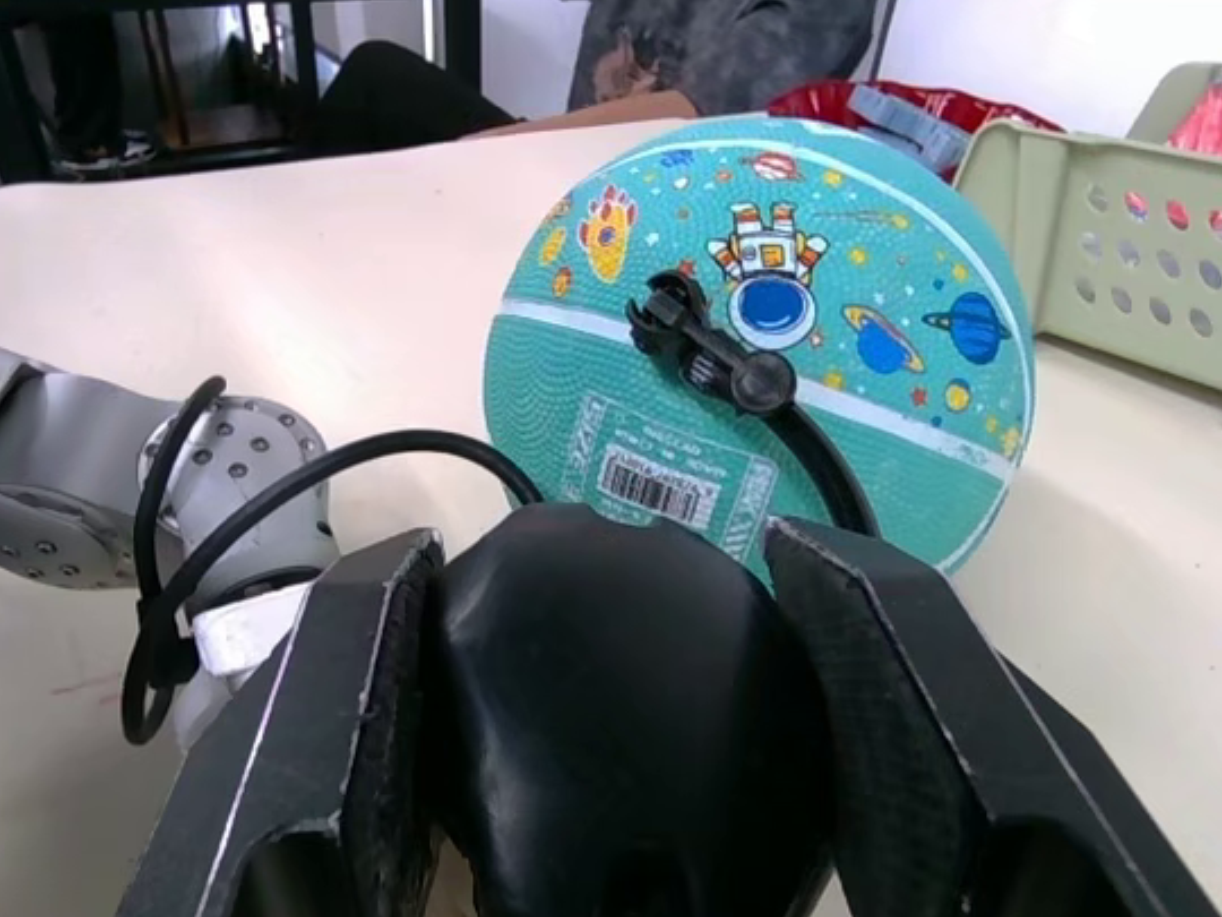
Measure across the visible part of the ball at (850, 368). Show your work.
Physical span: about 15.4 cm
Edge pixels: (524, 251), (1028, 432)
Span in the image = sqrt((1028 - 524)^2 + (432 - 251)^2) = 536 px
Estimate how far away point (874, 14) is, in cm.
91.1
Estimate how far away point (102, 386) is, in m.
0.271
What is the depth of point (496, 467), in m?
0.248
